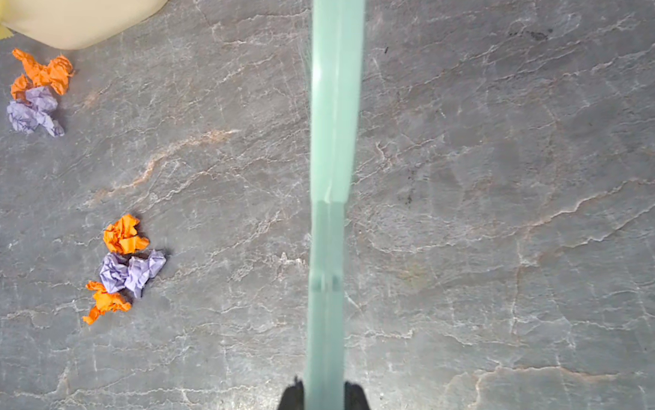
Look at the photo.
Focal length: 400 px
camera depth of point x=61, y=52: 444 millimetres
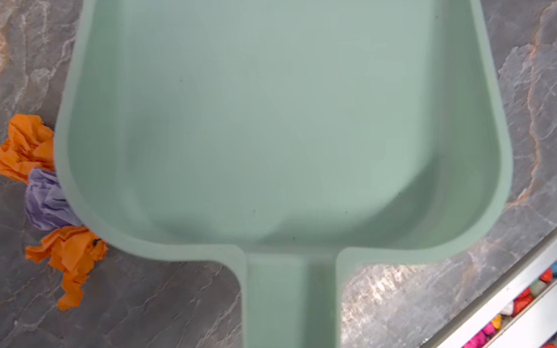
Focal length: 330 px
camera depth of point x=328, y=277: 87 millimetres
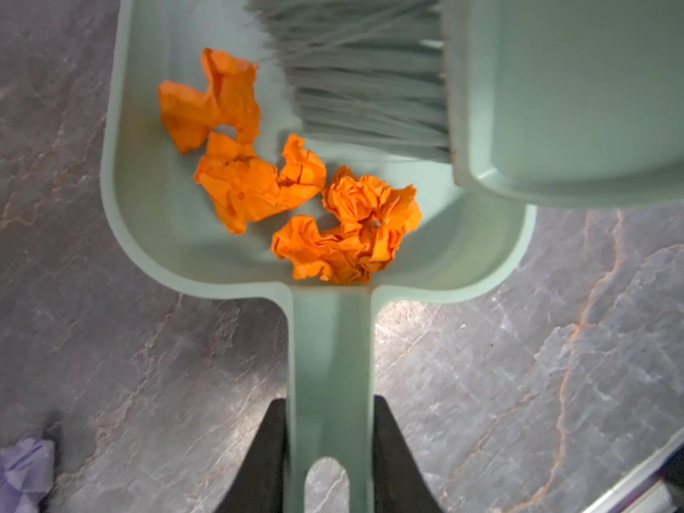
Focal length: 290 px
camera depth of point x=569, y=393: 157 millimetres
